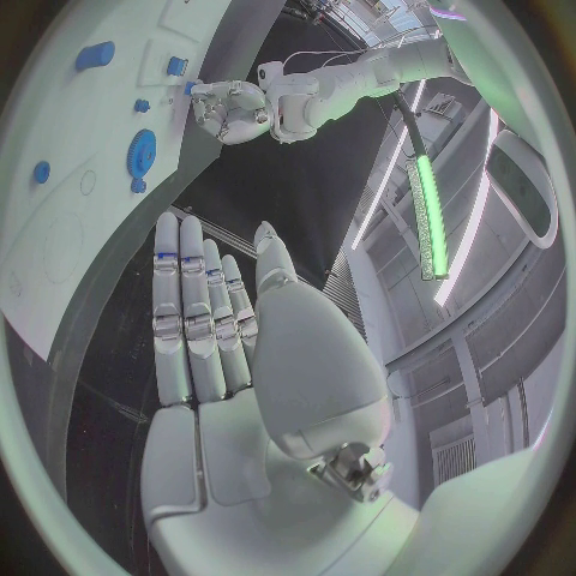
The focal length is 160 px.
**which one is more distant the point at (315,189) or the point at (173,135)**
The point at (315,189)

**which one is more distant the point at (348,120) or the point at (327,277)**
The point at (327,277)

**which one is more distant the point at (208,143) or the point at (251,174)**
The point at (251,174)

